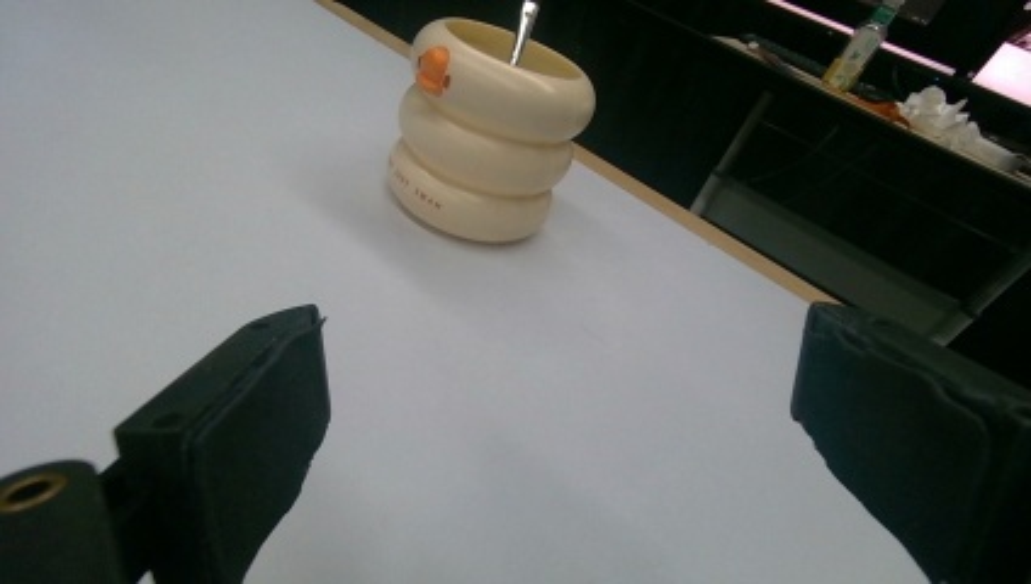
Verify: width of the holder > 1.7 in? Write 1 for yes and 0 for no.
1
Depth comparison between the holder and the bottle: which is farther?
the bottle
